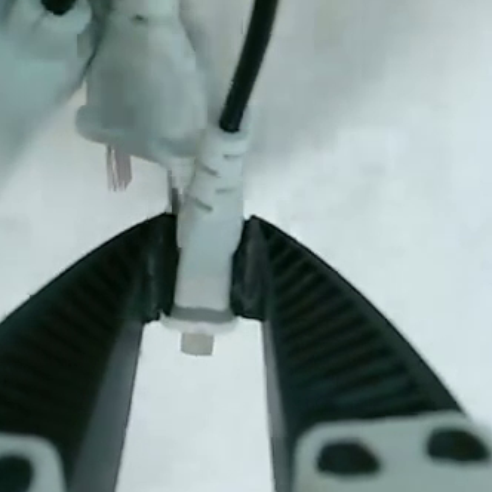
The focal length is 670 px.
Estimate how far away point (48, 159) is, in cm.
14.1
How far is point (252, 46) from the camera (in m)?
0.105
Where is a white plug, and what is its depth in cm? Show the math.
Pixel: (145, 108)
Endpoints: (99, 47), (199, 68)
Size in the image = √((199 − 99)² + (68 − 47)²) = 102 px
Actual size ≈ 1.7 cm
Distance = focal length × actual size / size in the image = 670 × 1.7 / 102 = 11.2 cm
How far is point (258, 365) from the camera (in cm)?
17.4
